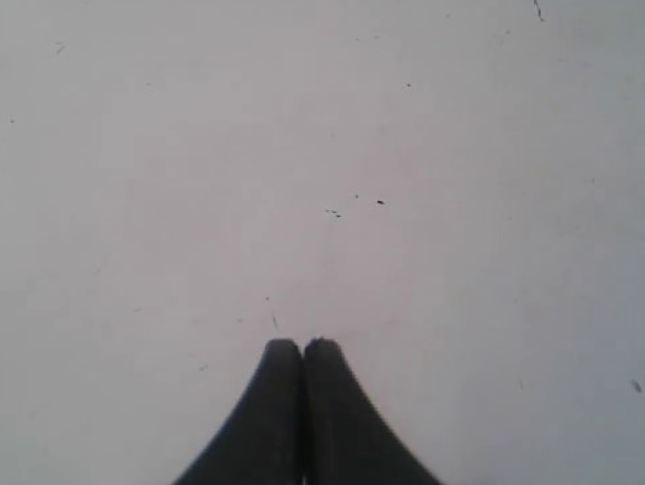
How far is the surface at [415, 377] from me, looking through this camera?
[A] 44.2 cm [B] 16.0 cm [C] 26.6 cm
[C] 26.6 cm
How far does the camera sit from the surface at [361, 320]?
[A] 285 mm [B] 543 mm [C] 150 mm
[A] 285 mm
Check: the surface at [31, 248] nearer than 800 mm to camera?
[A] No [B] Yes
[B] Yes
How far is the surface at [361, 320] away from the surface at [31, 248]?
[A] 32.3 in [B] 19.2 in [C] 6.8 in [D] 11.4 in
[C] 6.8 in
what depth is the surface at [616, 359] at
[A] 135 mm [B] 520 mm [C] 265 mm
[C] 265 mm
